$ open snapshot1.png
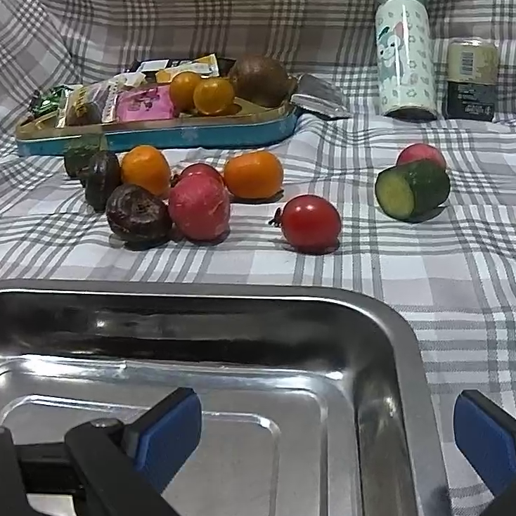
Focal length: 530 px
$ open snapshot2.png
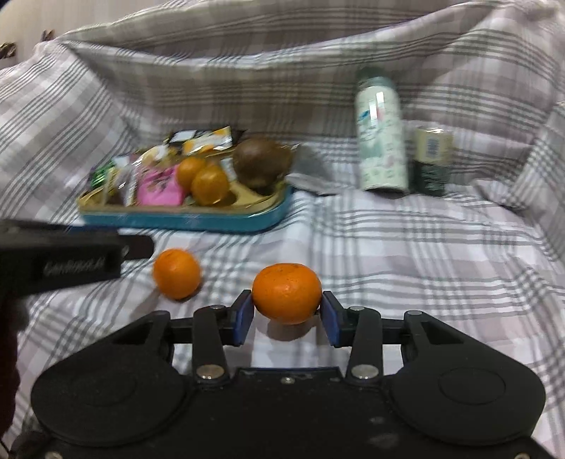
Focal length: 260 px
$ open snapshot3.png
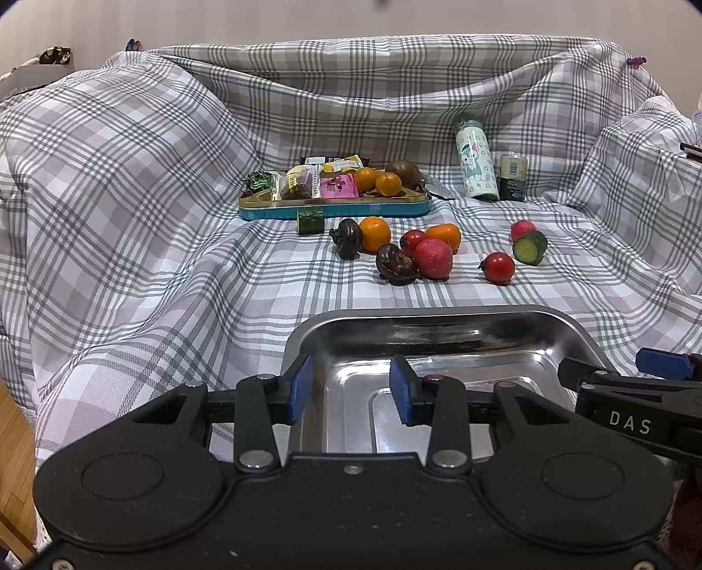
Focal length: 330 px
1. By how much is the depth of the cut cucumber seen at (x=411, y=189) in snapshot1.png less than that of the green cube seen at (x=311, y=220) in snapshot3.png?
9.1 cm
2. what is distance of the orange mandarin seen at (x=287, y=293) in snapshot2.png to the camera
13.0 cm
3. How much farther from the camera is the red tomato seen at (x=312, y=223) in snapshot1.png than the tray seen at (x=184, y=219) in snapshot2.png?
4.7 cm
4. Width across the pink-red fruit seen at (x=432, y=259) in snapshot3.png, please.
4.2 cm
